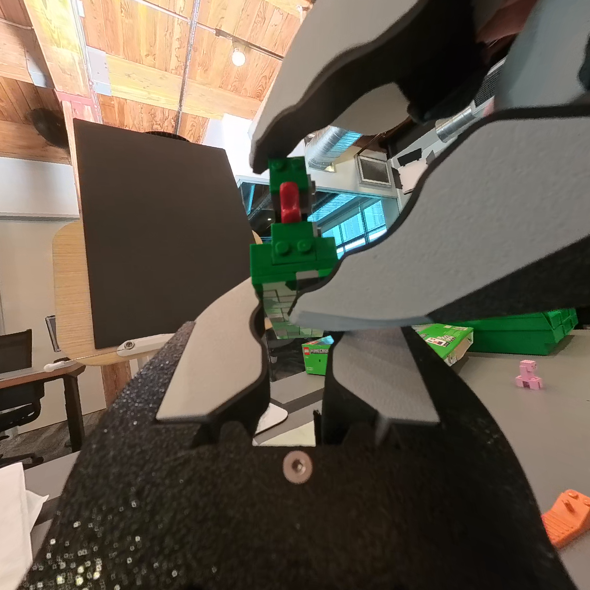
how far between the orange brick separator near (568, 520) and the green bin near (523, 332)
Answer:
43.4 centimeters.
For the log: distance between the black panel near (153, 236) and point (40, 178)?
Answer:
396.4 centimeters.
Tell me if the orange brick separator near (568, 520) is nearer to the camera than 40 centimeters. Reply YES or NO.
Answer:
YES.
